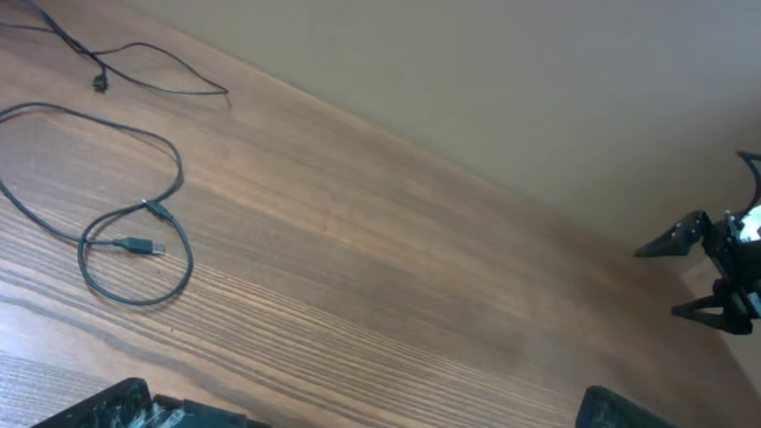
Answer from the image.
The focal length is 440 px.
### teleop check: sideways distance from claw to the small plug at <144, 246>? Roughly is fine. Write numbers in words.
left two hundred thirty-five millimetres

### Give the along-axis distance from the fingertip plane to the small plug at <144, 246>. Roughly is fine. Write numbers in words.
three hundred thirty-nine millimetres

